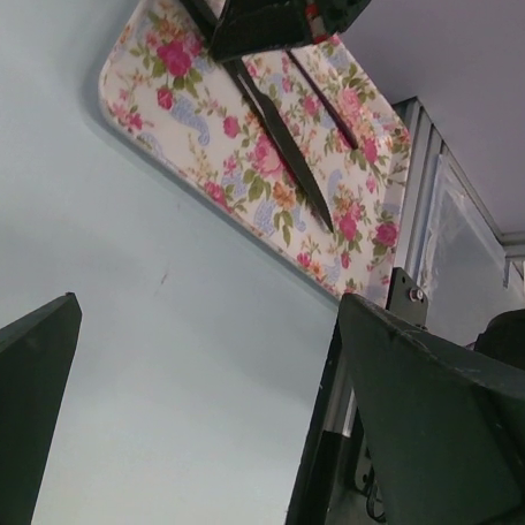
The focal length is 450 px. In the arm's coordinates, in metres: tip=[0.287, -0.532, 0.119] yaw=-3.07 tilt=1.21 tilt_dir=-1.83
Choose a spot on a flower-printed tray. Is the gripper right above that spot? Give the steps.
Flower-printed tray: at (168, 98)
Where the gripper would land: (77, 320)
Offset right in the picture ≈ 0.046 m
Offset up in the picture ≈ 0.136 m
Picture right, in the arm's axes = (cos(yaw), sin(yaw)) = (cos(-3.07), sin(-3.07)) = (-0.997, -0.072)
Picture up, in the arm's axes = (-sin(yaw), cos(yaw)) = (0.072, -0.997)
Move = offset right × picture right + offset up × picture up = 0.046 × (-0.997, -0.072) + 0.136 × (0.072, -0.997) = (-0.036, -0.139) m
Goal = tip + move = (0.287, -0.532) + (-0.036, -0.139) = (0.251, -0.671) m
Length of the move = √((-0.036)² + (-0.139)²) = 0.144 m
Lined up (within 0.02 m)? 0.144 ≥ 0.02, so no
